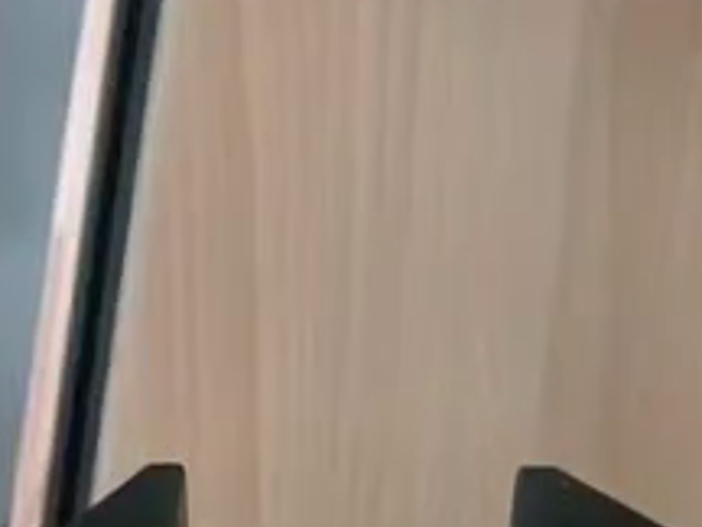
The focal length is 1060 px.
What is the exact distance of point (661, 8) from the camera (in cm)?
19.0

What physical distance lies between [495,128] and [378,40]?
0.097ft

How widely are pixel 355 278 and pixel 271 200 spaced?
0.024 meters

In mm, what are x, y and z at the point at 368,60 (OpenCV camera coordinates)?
(3, -39, 205)

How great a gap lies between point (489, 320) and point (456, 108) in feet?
0.131

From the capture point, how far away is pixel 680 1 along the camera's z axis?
0.620 feet

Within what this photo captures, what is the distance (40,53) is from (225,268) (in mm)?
1356

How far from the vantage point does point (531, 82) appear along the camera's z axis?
7.65 inches

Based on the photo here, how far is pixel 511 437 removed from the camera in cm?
18.2

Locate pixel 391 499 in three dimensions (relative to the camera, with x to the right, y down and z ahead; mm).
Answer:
(7, 42, 186)

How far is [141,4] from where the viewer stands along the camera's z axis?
0.228 m

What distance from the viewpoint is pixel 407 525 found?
0.184 m

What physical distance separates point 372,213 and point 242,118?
35mm

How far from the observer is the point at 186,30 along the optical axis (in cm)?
21.9

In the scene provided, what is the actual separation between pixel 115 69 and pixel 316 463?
9.6cm

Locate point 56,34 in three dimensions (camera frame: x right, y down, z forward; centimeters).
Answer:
(-41.2, -31.8, 146.2)

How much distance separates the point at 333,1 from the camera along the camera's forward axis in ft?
0.689

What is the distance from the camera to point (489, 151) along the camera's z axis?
19.4cm
